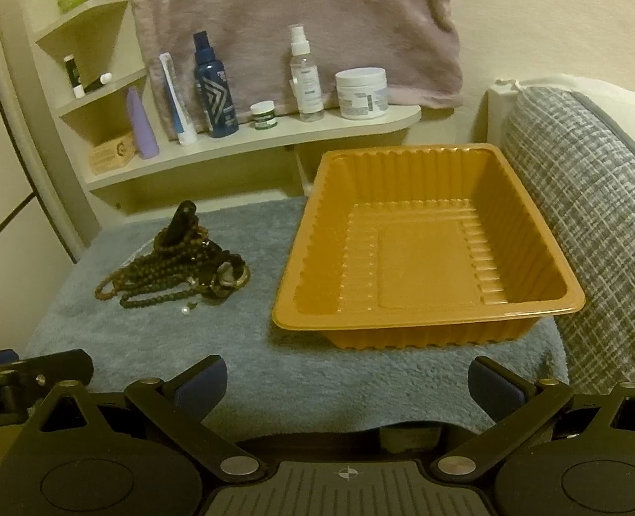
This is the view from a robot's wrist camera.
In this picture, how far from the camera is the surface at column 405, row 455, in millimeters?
221
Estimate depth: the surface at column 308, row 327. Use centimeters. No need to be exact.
23
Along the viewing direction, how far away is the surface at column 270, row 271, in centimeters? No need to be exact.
39
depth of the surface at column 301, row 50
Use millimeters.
404
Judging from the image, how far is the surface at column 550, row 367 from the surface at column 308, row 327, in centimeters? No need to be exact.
20
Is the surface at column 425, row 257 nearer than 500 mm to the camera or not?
yes
